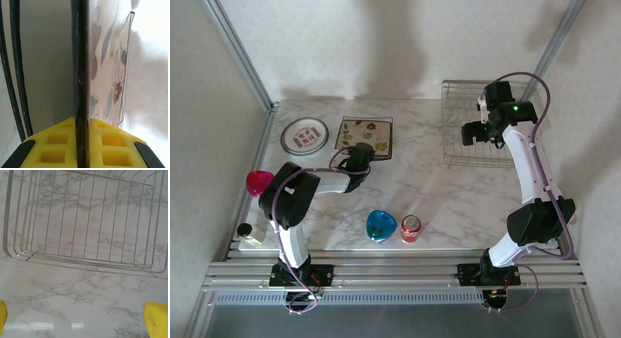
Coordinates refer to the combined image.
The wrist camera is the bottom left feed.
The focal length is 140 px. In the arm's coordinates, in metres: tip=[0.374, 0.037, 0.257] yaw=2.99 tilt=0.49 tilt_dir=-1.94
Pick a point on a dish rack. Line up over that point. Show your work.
Dish rack: pixel (91, 222)
Spot straight below the gripper: (64, 274)
Gap right in the picture ≈ 0.069 m
Gap up in the picture ≈ 0.127 m
Picture right, in the arm's axes = (cos(yaw), sin(yaw)) = (cos(2.99), sin(2.99)) = (-0.989, 0.151)
Picture up, in the arm's axes = (-sin(yaw), cos(yaw)) = (-0.151, -0.989)
Move = gap right * picture right + gap up * picture up = 0.069 * (-0.989, 0.151) + 0.127 * (-0.151, -0.989) = (-0.087, -0.115) m
Target = tip + move = (0.374, 0.037) + (-0.087, -0.115) = (0.287, -0.078) m
Length of the move = sqrt((-0.087)^2 + (-0.115)^2) = 0.144 m
Lined up before the move (within 0.02 m)? 0.144 >= 0.02, so no
